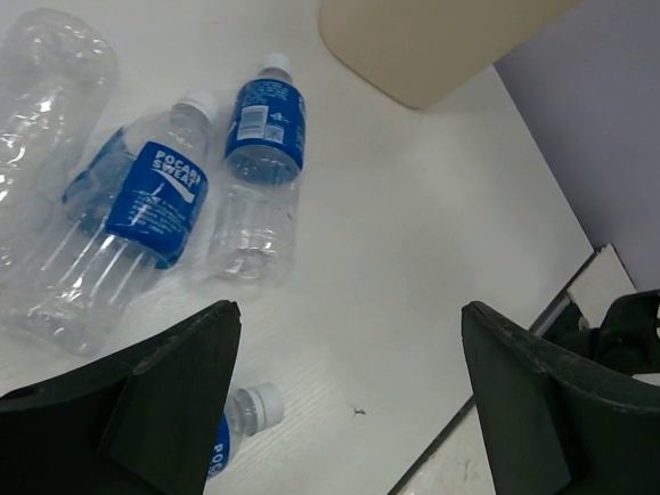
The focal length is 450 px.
How far apart, point to point, are the blue label seen at (x=157, y=203) and the labelled bottle seen at (x=125, y=218)?
Answer: 0.021 metres
How wide does the hand have to open to take the blue label seen at (x=157, y=203)?
Answer: 0.050 metres
